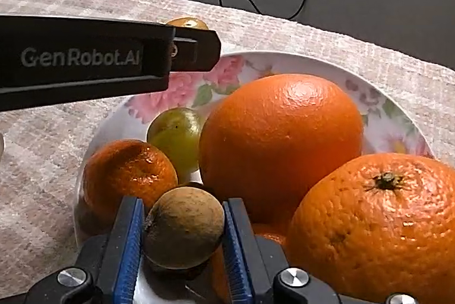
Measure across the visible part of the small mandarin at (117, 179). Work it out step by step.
Physical span ≈ 3.9 cm
Endpoints: (82, 192), (170, 161)
Span in pixels = √((170 − 82)² + (192 − 161)²) = 93 px
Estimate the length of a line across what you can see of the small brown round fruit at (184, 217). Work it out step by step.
Physical span ≈ 2.6 cm
Endpoints: (178, 269), (189, 187)
Span in pixels = √((189 − 178)² + (269 − 187)²) = 83 px
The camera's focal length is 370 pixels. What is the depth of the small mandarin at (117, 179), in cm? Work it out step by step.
Depth = focal length × physical span ÷ span in pixels = 370 × 3.9 ÷ 93 = 15.5 cm
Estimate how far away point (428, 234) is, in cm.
7.7
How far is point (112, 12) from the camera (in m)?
0.331
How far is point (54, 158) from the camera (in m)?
0.220
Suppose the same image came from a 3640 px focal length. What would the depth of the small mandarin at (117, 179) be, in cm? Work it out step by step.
Depth = focal length × physical span ÷ span in pixels = 3640 × 3.9 ÷ 93 = 152.6 cm
